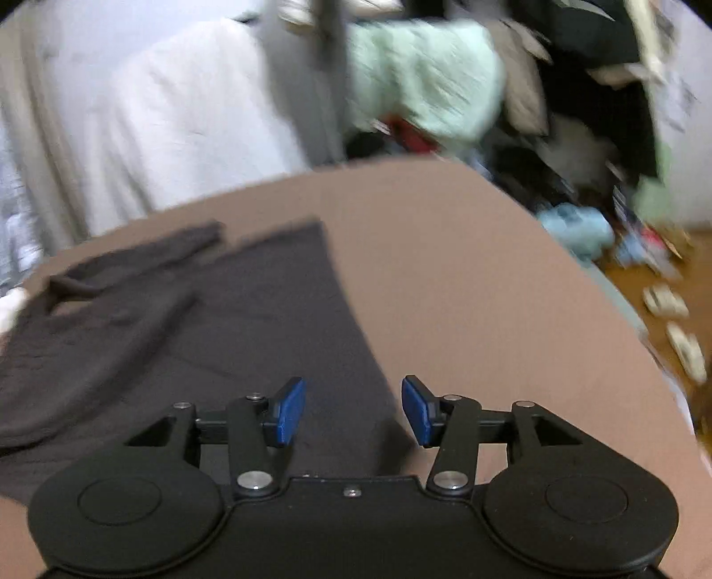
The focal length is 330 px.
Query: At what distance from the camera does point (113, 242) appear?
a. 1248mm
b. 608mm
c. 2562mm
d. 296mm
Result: b
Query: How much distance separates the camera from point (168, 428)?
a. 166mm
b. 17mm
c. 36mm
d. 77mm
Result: d
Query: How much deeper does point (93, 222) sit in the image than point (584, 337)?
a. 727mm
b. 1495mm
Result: a
